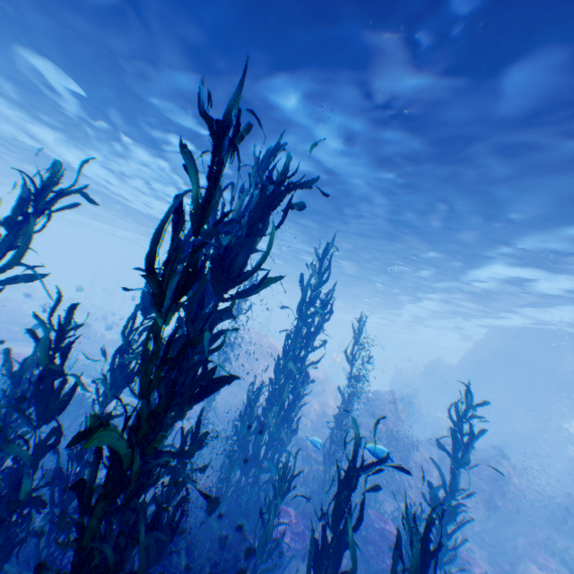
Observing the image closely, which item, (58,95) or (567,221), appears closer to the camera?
(567,221)

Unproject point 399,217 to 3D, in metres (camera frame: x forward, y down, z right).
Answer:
(13.50, -3.27, 5.29)

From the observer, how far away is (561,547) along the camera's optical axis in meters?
12.1

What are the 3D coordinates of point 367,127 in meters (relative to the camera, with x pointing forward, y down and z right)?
(8.82, -4.89, 2.47)

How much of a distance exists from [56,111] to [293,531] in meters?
20.0

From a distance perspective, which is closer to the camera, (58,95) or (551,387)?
(58,95)

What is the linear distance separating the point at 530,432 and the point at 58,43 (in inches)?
1387

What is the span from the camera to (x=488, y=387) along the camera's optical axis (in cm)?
2648

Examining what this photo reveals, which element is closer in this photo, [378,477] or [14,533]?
[14,533]

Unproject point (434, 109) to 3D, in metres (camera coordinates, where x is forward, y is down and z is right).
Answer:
(7.54, -4.65, 3.88)

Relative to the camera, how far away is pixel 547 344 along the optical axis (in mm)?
23547

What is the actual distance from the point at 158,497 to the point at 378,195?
12.1m

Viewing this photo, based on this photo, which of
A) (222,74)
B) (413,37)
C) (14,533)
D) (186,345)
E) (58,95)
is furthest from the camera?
(58,95)

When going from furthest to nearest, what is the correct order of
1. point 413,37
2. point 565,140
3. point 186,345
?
point 565,140 → point 413,37 → point 186,345

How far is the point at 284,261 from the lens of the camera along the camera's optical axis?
2894cm

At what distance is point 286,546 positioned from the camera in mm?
7797

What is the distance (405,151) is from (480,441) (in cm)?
2585

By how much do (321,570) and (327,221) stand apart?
14.9 m

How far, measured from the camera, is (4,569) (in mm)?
5023

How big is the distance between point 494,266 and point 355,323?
172 ft

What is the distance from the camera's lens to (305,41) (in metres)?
6.84

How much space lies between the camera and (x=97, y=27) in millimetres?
8250

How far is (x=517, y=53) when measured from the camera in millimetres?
5766
